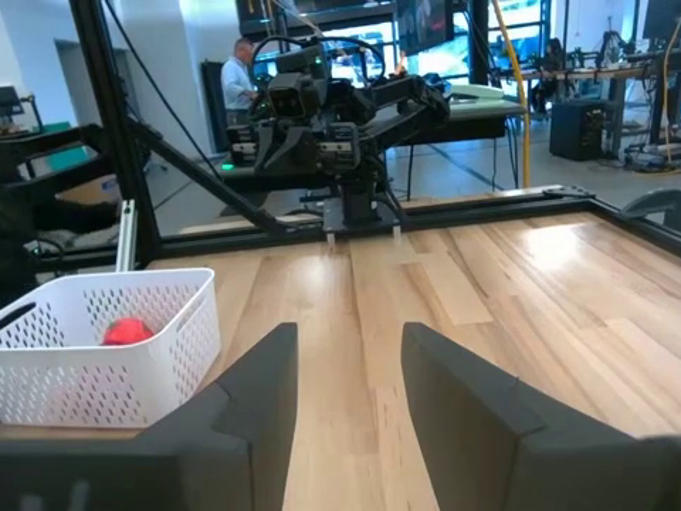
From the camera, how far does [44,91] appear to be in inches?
190.61

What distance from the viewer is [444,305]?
1.693 ft

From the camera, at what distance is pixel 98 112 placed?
67.2 cm

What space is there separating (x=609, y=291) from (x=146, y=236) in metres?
0.668

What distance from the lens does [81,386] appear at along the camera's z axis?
13.69 inches

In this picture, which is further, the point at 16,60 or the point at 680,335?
the point at 16,60

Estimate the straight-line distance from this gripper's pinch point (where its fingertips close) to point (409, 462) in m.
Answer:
0.243

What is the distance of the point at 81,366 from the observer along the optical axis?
337 mm

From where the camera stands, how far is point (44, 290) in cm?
47.0

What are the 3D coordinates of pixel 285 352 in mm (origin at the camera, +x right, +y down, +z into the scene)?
(-10, 18, 86)

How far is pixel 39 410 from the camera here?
1.213 ft

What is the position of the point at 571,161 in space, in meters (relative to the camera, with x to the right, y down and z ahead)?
(2.333, -0.959, 4.801)

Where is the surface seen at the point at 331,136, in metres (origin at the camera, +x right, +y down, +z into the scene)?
(-0.013, -0.149, 0.580)

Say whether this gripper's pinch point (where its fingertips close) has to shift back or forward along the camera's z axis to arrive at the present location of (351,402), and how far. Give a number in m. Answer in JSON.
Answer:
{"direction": "forward", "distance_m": 0.269}

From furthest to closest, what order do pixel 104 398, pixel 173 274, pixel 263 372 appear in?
pixel 173 274, pixel 104 398, pixel 263 372

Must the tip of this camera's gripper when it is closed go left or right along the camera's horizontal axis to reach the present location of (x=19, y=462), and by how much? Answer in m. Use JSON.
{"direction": "left", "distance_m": 0.028}

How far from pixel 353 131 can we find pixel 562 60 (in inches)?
173.66

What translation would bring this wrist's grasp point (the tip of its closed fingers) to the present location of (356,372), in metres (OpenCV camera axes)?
(0.010, 0.086, 0.306)

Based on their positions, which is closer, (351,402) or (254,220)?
(351,402)

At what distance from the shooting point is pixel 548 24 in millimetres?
4148

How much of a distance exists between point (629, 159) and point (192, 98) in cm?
429.2

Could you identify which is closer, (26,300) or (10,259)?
(26,300)

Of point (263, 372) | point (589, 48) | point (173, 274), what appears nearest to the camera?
point (263, 372)

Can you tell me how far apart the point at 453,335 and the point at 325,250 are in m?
0.311

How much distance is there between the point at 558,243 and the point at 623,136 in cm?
482.1

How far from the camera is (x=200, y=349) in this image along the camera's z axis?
41.0 cm

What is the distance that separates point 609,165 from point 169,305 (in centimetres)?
485.6
